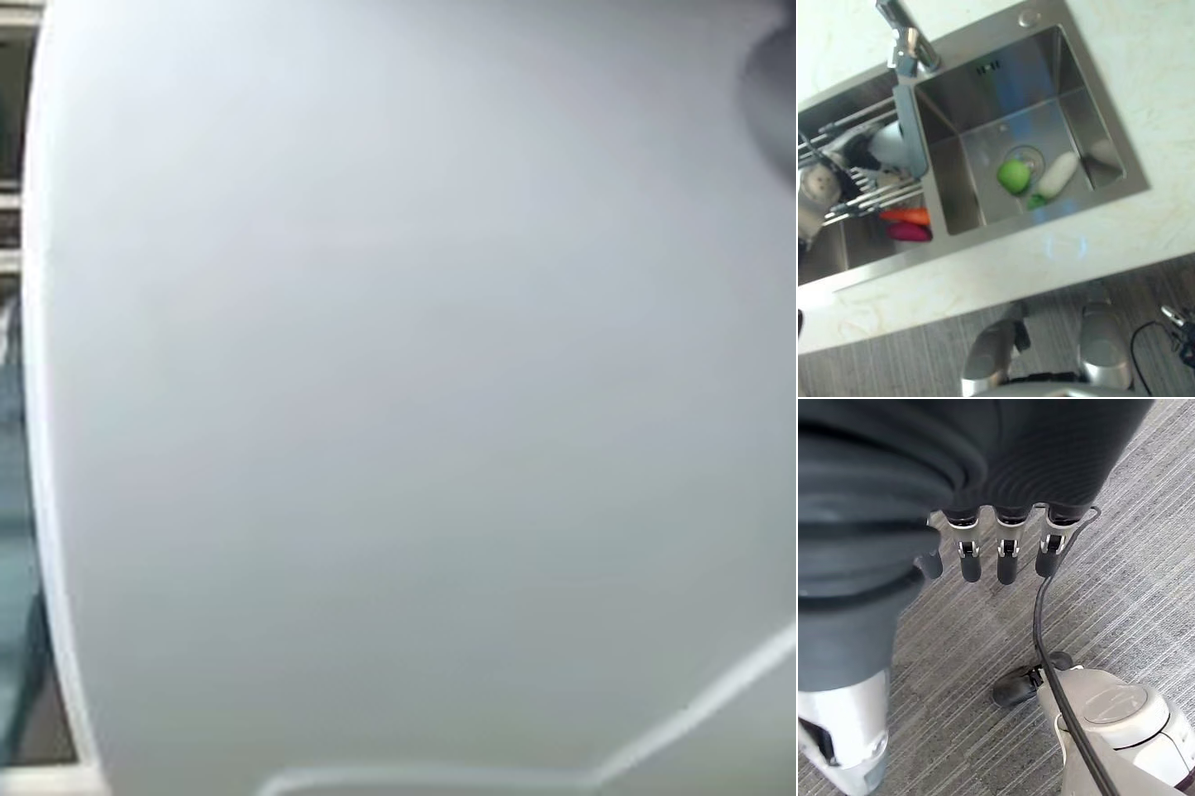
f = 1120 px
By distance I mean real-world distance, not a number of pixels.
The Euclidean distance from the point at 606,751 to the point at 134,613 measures 3.6 cm.
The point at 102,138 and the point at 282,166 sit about 1.2 cm from each other.
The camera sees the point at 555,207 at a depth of 7.4 cm.
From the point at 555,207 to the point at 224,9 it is 2.7 cm.
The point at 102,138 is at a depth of 7.6 cm.
